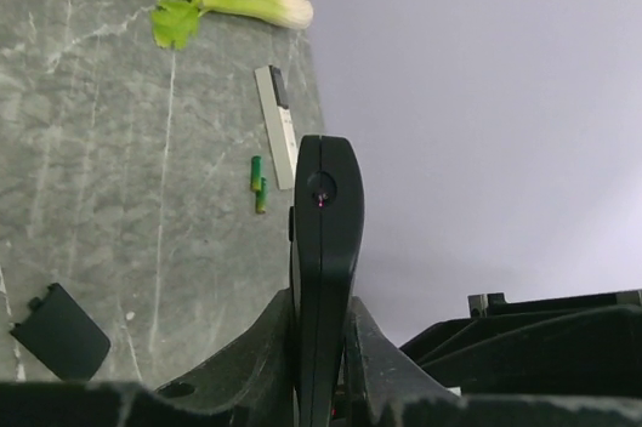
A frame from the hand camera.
<question>So how far is the grey marbled tabletop at [79, 136] from the slim black rectangular remote control at [325, 221], in centimeters? A rough figure will do. Write numbers in words.</question>
<answer>Thirty centimetres.</answer>
<question>Not the length, the width: how wide is the flat black battery cover at [61, 332], in centimeters? A rough figure will do. Write numbers in words.</question>
<answer>Four centimetres.</answer>
<question>The flat black battery cover at [61, 332] length, in centimeters? A rough figure will do. Write numbers in words.</question>
<answer>Six centimetres.</answer>
